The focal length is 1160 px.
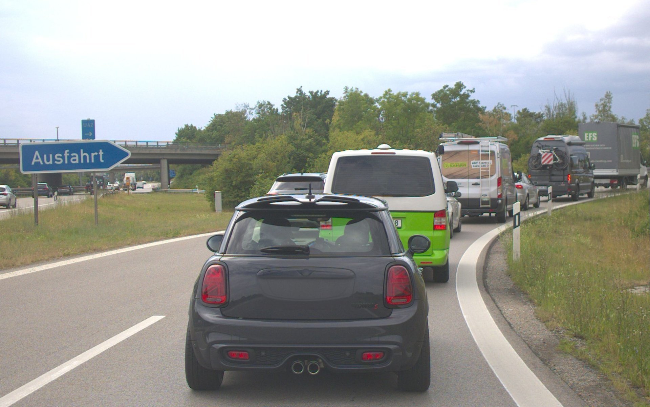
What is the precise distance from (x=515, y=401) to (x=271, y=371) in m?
1.73

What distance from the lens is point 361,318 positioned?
7.82 metres

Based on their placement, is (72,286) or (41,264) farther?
(41,264)

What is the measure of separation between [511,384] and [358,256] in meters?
1.77

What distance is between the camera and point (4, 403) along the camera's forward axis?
25.9ft

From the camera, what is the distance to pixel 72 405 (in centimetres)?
791

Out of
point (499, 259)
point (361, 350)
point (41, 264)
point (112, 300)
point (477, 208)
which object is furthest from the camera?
point (477, 208)

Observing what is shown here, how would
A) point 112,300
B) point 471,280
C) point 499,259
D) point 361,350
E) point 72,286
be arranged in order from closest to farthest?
point 361,350, point 112,300, point 72,286, point 471,280, point 499,259

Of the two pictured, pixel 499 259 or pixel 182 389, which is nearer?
pixel 182 389

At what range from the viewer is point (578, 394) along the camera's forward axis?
27.5 feet

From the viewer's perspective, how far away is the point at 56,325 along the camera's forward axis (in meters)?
12.1

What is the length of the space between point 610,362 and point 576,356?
1.43ft

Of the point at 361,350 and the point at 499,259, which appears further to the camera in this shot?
the point at 499,259

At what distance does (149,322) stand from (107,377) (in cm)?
349

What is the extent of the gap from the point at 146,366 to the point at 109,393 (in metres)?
1.22

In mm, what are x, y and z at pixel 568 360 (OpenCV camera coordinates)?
(2206, 1434, 10404)

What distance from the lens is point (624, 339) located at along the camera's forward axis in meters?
10.5

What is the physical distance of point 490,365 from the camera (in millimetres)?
9626

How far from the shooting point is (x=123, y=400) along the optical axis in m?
8.12

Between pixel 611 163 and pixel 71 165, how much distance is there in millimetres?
33070

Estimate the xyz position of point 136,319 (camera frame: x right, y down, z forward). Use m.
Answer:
(-2.03, 1.30, 12.65)

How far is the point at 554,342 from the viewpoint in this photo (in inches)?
455

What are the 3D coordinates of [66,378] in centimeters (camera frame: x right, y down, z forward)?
(-199, 138, 902)
